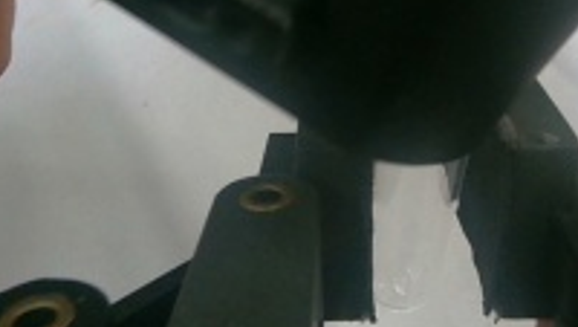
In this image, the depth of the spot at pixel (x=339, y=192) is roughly 9 cm.
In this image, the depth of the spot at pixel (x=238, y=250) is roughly 8 cm.
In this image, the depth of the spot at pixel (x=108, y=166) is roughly 23 cm.
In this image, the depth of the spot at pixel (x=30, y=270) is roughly 21 cm.
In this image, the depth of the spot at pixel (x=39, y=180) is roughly 23 cm.
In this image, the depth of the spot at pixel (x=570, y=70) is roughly 22 cm.
